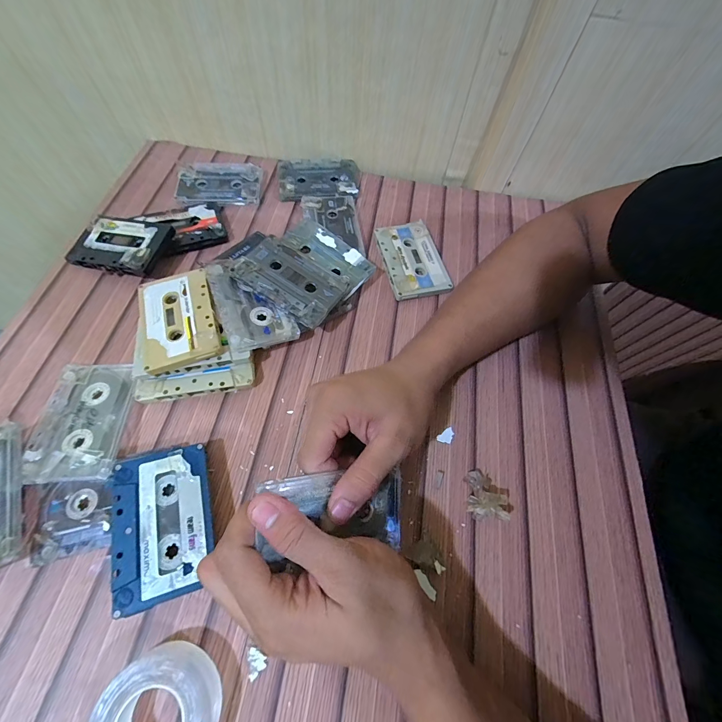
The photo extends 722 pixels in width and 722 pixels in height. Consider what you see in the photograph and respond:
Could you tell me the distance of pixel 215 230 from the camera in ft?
1.206

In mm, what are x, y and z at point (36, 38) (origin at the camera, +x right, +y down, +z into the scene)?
(-361, -359, 363)

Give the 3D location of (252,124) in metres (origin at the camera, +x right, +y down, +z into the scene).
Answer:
(-0.138, -0.300, 0.413)

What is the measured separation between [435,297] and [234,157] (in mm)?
347

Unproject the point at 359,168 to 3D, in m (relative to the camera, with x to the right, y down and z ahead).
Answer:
(-0.002, -0.263, 0.445)

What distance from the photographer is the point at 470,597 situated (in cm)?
24.3

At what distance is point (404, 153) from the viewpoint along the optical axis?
1.371ft

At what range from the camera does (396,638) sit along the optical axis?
17.2 cm

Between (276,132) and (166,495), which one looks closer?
(166,495)

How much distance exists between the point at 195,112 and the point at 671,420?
2.389ft

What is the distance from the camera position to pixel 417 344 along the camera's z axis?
267 millimetres

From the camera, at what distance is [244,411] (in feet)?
0.962

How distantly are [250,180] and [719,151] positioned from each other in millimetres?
534

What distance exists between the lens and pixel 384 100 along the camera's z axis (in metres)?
0.368

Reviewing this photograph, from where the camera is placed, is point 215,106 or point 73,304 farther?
point 215,106

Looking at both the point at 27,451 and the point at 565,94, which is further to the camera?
the point at 565,94

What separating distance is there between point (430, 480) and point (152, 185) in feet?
1.548

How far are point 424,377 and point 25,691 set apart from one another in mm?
331

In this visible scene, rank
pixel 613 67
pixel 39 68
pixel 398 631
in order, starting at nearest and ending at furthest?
1. pixel 398 631
2. pixel 613 67
3. pixel 39 68

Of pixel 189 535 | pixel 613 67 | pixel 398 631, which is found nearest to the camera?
pixel 398 631

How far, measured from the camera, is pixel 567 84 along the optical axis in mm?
327

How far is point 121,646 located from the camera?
220 millimetres

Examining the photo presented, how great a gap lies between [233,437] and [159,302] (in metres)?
0.145
